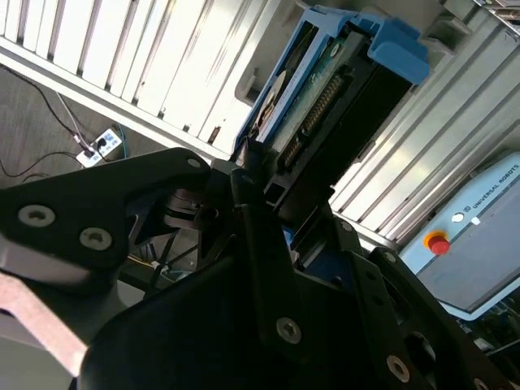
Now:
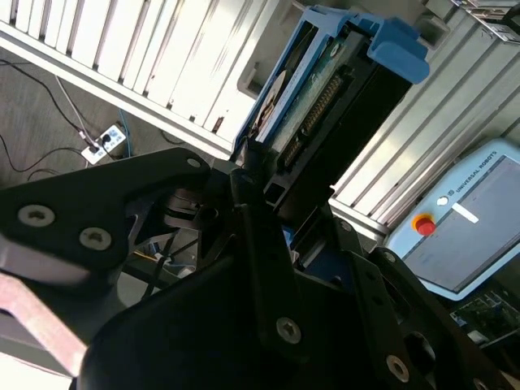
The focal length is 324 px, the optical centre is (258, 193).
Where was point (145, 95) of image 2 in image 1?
[134, 103]
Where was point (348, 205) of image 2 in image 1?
[355, 221]
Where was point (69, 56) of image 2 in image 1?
[50, 61]
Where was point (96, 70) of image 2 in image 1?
[80, 76]
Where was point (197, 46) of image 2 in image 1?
[190, 50]
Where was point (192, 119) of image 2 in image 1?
[186, 128]
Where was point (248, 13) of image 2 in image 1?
[247, 12]
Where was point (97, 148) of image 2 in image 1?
[93, 152]
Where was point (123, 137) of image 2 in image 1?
[119, 141]
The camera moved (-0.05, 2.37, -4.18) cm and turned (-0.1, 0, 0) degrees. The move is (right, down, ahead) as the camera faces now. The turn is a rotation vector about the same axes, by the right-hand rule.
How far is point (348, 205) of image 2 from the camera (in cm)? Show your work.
Same point in image 1: (355, 221)
Lens distortion: small
With the camera's turn undone = (355, 221) rotated by (0.1, 0, 0) degrees = (355, 220)
Parallax in y = 220 − 205 = 15 px
Pixels from centre = 220 − 193 = 27 px
Depth = (focal length × move down − pixels from centre × move ahead) / parallax = (324 × 2.37 − 27 × (-4.18)) / 15 = (767.88 − (-112.86)) / 15 = 880.74 / 15 = 58.7 cm
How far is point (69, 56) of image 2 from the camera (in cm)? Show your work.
Same point in image 1: (50, 61)
Lens distortion: small
With the camera's turn undone = (50, 61) rotated by (0.1, 0, 0) degrees = (50, 60)
Parallax in x = 50 − 69 = -19 px
Pixels from centre = 50 − 258 = -208 px
Depth = (focal length × move right − pixels from centre × move ahead) / parallax = (324 × (-0.05) − (-208) × (-4.18)) / (-19) = (-16.2 − 869.44) / (-19) = -885.64 / (-19) = 46.6 cm
